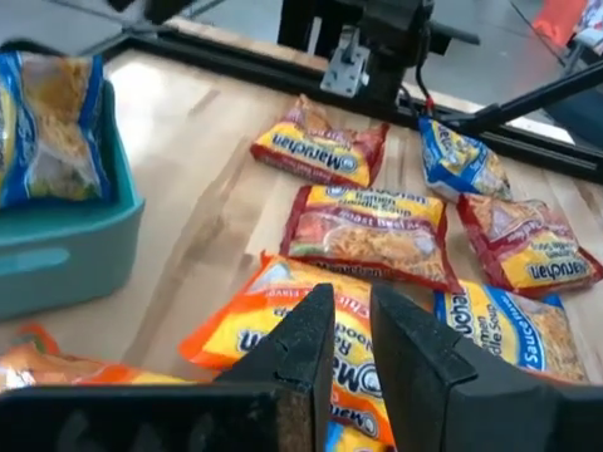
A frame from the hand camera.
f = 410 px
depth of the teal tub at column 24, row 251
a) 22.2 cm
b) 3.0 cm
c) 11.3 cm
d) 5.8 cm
a)
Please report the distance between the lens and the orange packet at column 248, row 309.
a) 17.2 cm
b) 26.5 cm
b)
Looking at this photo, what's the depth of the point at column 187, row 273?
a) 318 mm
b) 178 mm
a)
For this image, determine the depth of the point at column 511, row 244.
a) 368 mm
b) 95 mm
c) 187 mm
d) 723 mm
a)
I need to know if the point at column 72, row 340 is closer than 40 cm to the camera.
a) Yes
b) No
a)
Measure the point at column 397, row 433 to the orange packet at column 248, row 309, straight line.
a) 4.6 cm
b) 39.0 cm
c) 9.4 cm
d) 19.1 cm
d)
